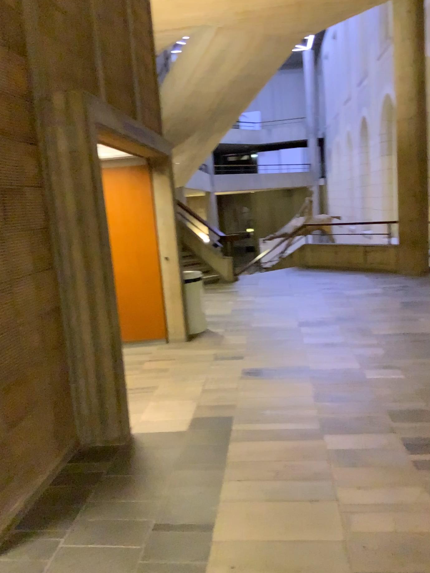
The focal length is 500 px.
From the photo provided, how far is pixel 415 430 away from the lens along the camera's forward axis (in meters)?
3.15

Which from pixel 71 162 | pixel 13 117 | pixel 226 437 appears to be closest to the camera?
pixel 13 117

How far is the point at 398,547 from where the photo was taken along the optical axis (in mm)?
2150

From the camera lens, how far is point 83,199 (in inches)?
122

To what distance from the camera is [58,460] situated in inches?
118

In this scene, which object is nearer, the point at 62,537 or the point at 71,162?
the point at 62,537

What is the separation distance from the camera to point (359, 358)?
4.57 meters

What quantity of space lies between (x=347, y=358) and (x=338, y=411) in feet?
3.81

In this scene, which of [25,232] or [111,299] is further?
[111,299]

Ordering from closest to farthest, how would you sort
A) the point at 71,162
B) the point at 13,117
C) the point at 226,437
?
the point at 13,117
the point at 71,162
the point at 226,437

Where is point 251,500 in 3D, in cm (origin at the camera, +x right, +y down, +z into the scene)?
(19, 109, 255)

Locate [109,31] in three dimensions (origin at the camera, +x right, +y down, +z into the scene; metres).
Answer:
(-0.90, -2.17, 4.20)

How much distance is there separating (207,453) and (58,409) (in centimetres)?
96

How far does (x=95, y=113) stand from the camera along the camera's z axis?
317cm

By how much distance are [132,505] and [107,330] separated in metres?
1.09

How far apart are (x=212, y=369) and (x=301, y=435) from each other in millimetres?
1543

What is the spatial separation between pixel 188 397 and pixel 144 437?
28.8 inches

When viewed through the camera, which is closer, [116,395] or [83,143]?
[83,143]

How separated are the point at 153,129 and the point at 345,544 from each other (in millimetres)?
3667

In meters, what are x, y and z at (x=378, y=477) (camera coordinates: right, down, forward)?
(0.87, 1.02, 2.67)

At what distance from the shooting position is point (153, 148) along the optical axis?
182 inches

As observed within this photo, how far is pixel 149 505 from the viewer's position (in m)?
2.58

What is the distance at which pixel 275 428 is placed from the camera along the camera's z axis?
3361 mm
